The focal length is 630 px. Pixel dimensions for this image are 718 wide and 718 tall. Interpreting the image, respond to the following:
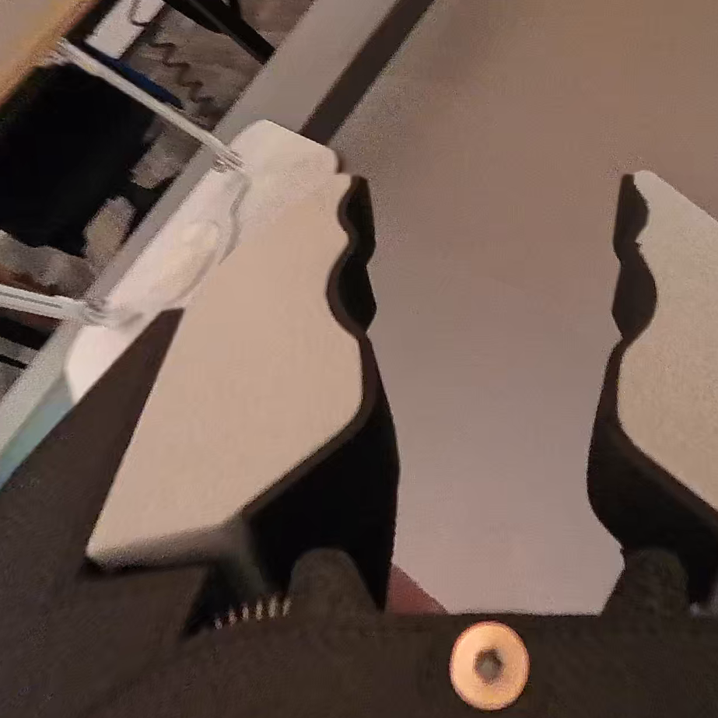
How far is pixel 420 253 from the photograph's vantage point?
0.298 metres

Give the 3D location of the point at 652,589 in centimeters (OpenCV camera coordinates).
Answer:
(2.7, 2.0, 5.8)

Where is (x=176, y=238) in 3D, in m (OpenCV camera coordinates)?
(-0.125, -0.094, 0.482)

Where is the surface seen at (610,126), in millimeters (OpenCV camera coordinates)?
(109, -101, 242)

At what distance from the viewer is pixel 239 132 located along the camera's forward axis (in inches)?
20.00

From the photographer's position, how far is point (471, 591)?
0.711ft

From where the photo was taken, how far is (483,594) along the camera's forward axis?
21.4cm

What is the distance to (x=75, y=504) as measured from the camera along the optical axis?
0.077 meters

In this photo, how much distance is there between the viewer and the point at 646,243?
93 mm

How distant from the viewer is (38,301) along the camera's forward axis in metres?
0.444

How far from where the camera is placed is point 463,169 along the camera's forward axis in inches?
11.78

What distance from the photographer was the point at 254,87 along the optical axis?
53.0 cm
